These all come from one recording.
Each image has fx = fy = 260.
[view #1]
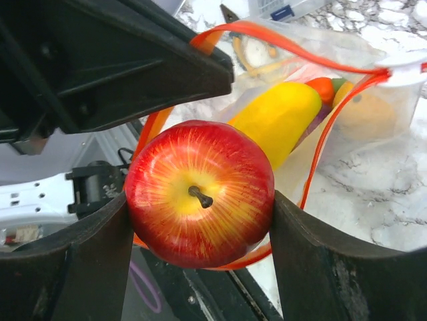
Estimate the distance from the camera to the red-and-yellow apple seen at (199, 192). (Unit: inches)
Depth: 4.4 inches.
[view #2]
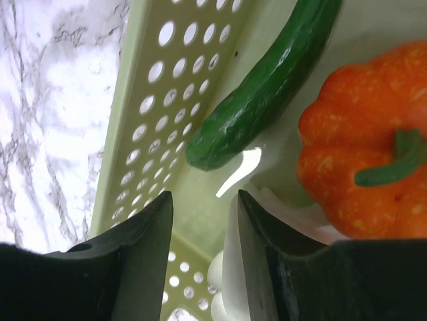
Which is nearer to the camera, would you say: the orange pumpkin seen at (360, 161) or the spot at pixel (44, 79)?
The orange pumpkin seen at (360, 161) is nearer.
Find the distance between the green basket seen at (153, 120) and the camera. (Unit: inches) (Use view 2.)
It's 4.8 inches away.
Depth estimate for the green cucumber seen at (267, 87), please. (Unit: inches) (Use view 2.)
I'd estimate 5.0 inches.
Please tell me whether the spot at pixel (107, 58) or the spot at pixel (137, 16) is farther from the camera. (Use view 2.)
The spot at pixel (107, 58) is further.
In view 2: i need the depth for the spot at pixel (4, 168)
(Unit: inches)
That's 13.9 inches.
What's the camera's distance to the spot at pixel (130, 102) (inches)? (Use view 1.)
The depth is 5.2 inches.
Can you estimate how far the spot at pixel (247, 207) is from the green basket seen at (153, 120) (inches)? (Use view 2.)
Around 2.3 inches, point to point.
